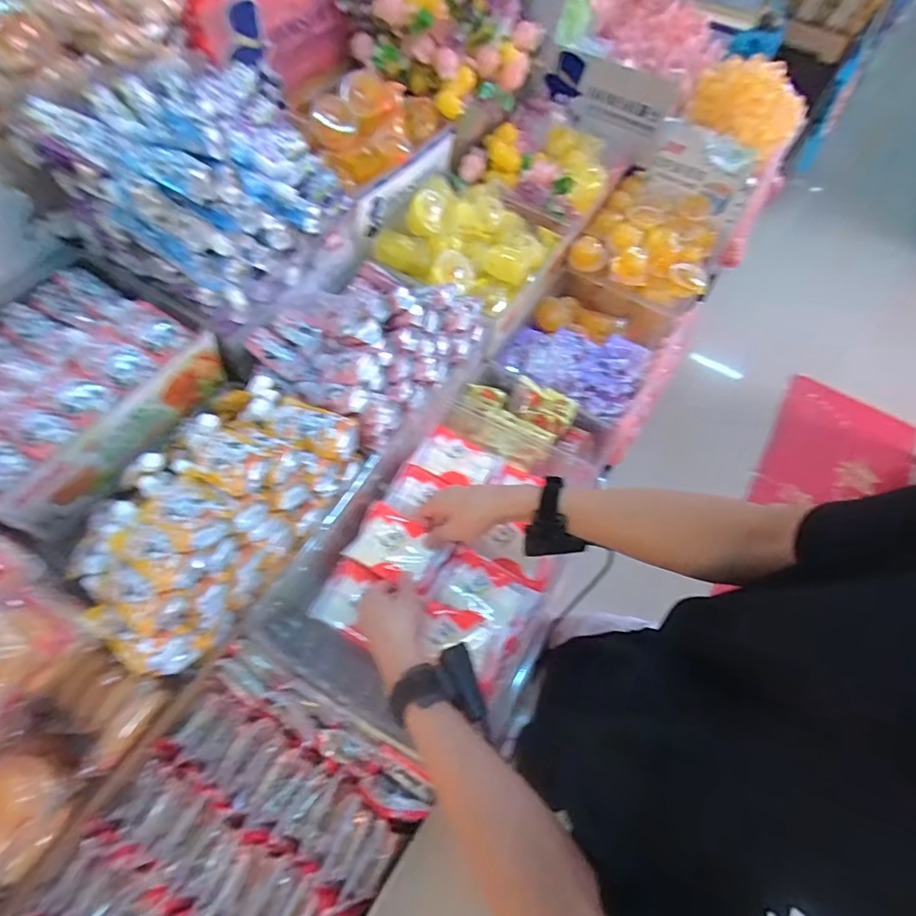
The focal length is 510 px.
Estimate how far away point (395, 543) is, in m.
0.597
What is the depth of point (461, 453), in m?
0.673
